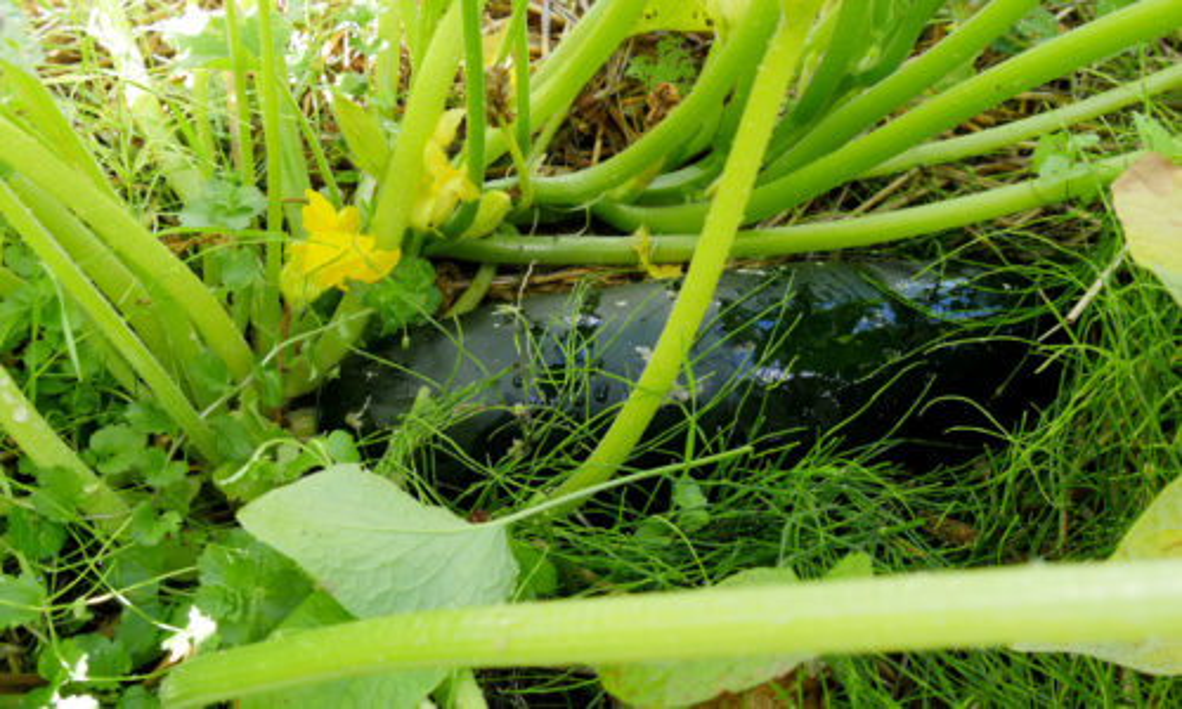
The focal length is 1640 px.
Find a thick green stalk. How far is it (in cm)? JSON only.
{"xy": [795, 232], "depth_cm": 106.2}
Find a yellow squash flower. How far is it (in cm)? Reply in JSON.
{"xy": [332, 254], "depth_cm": 98.6}
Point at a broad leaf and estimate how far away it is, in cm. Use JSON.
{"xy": [381, 544], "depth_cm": 78.3}
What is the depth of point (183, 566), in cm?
94.1
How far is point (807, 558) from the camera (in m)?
0.97
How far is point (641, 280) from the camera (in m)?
1.10
